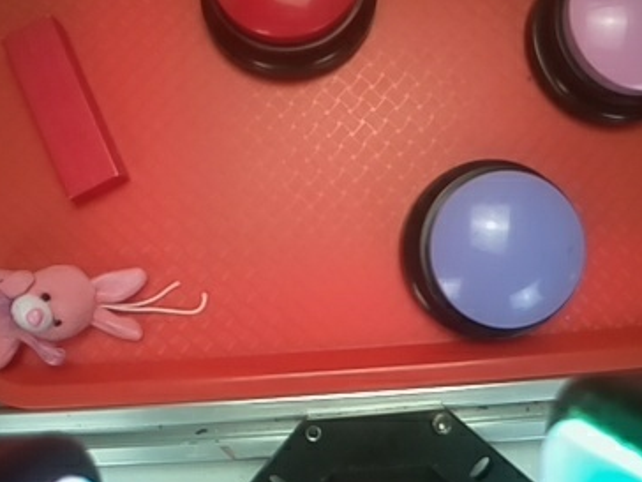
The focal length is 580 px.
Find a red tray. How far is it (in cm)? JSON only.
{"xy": [328, 359], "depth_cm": 28.2}
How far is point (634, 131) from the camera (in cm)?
29.8
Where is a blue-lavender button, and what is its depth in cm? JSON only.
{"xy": [500, 249], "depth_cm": 25.5}
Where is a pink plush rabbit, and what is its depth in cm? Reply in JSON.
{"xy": [37, 309], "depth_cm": 25.5}
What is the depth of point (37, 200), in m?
0.285
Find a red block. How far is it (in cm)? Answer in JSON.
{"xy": [62, 110], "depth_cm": 27.9}
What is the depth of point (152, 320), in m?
0.284
